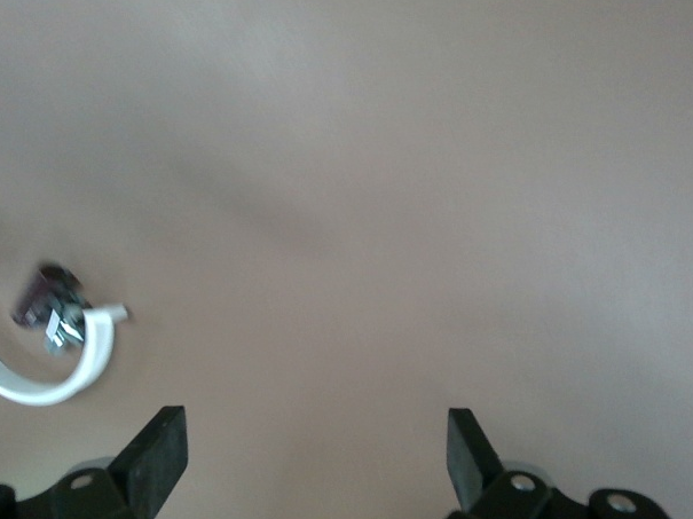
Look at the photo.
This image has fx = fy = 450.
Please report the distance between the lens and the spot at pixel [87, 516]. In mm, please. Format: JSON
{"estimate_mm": 89}
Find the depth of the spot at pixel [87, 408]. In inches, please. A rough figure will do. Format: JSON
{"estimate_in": 18}
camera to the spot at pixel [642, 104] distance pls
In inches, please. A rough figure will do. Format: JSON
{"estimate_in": 13}
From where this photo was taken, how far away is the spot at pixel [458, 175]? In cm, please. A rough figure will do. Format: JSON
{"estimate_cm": 36}
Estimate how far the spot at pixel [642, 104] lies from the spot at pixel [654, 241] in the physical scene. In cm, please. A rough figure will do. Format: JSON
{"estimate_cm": 11}
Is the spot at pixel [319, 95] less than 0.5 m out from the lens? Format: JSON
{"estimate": true}
